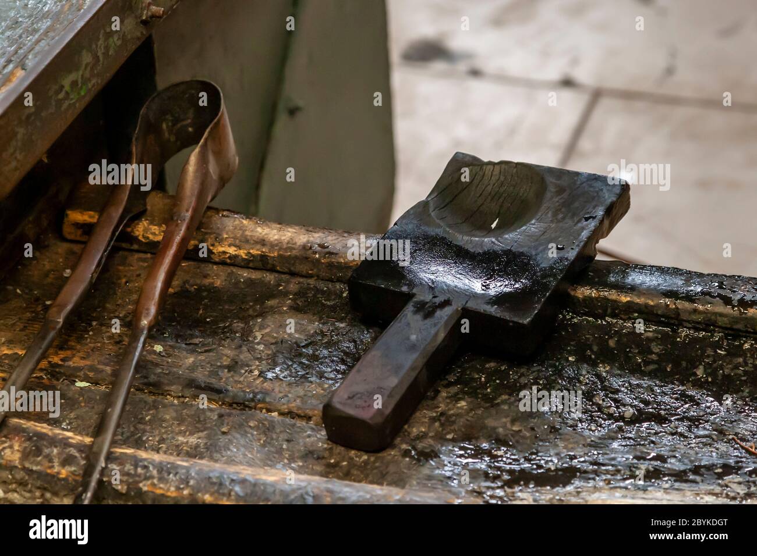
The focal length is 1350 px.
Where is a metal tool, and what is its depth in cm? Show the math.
Position in the image: (194, 196)
Opposite edges: (88, 502), (206, 81)
Span in the image = √((206 - 88)² + (502 - 81)²) = 437 px
Actual span ≈ 28.0 cm
Depth = focal length · actual span / span in the image = 1350 · 28.0 / 437 = 86.5 cm
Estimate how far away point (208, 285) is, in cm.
86.7
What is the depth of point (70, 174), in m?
0.904
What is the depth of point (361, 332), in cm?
83.3
